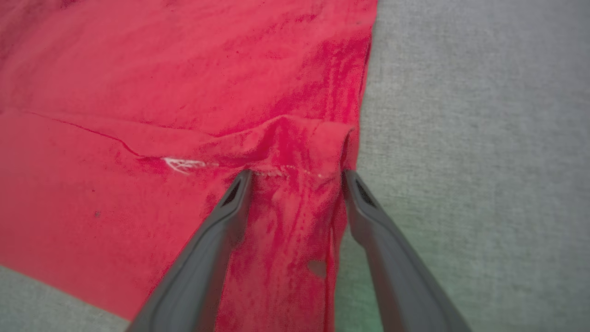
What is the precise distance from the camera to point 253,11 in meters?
0.15

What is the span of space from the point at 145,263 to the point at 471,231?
143 mm

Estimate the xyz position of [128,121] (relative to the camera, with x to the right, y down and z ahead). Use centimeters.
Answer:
(-9.2, -2.4, 12.3)

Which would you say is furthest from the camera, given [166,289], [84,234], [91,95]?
[91,95]

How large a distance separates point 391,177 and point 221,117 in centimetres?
8.9

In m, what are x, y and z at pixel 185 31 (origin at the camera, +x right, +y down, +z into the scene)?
(-0.072, -0.087, 0.146)

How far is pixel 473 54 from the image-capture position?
12.1 centimetres

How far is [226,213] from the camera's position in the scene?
0.08 meters

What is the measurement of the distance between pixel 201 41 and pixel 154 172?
0.283 feet

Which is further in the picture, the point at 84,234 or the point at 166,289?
the point at 84,234

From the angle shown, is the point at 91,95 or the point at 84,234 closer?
the point at 84,234

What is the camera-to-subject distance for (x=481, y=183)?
0.315ft

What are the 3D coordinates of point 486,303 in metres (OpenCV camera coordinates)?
(0.074, 0.054, 0.082)

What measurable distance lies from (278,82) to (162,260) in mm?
103

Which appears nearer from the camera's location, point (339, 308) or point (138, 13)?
point (339, 308)

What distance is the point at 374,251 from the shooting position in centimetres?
7.1

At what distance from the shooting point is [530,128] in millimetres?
102

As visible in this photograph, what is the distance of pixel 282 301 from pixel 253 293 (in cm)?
1.2

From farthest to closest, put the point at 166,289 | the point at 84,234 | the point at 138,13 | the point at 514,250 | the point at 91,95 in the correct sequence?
the point at 138,13 > the point at 91,95 > the point at 84,234 > the point at 514,250 > the point at 166,289

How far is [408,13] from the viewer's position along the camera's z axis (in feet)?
0.45

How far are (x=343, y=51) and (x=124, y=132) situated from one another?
128mm

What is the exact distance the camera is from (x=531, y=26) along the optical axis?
0.419 ft

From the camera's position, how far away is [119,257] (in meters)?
0.10
